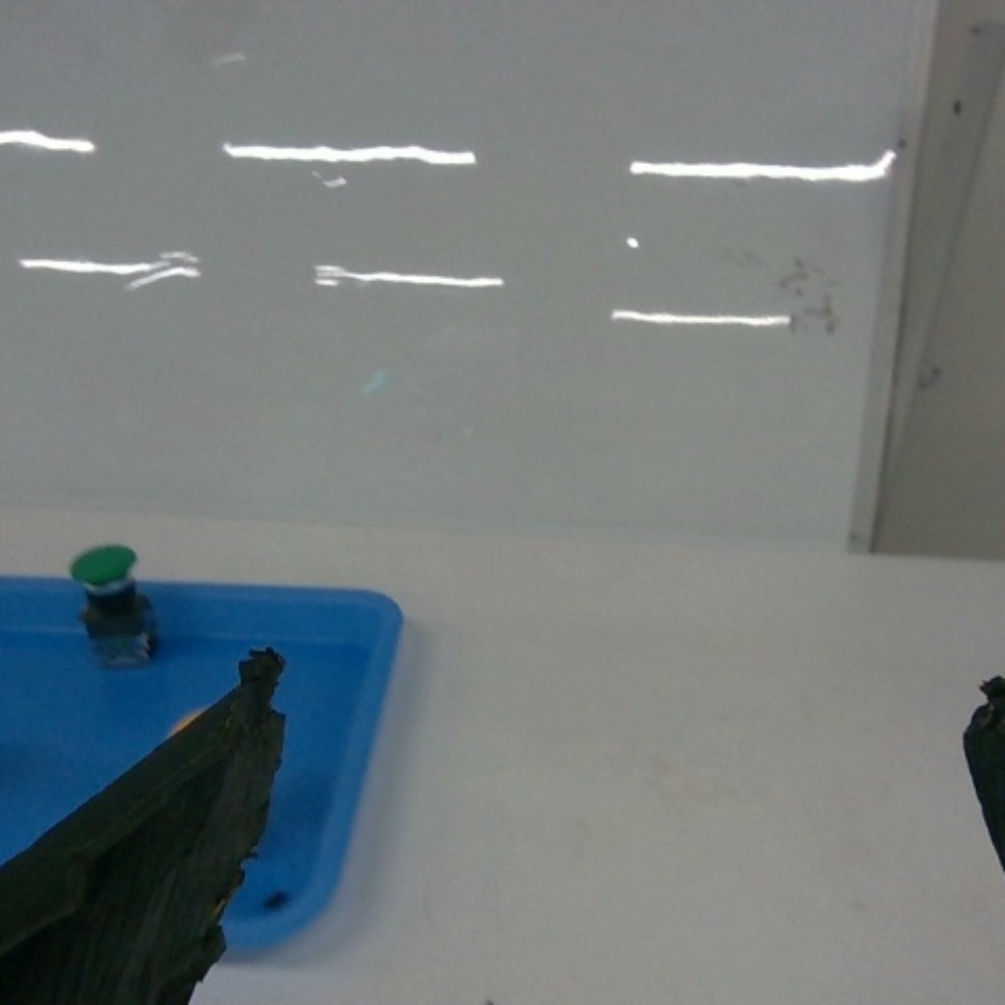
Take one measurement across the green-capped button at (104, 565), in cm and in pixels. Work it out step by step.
True span ≈ 3.6 cm
Edges: (72, 565), (130, 565)
Span in pixels = 130 − 72 = 58 px
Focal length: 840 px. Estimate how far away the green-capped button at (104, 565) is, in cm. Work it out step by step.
Depth = focal length × true span ÷ span in pixels = 840 × 3.6 ÷ 58 = 52.1 cm
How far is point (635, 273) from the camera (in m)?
0.667
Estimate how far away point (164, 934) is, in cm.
7.6
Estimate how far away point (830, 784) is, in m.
0.486
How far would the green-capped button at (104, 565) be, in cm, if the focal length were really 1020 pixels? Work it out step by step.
Depth = focal length × true span ÷ span in pixels = 1020 × 3.6 ÷ 58 = 63.3 cm
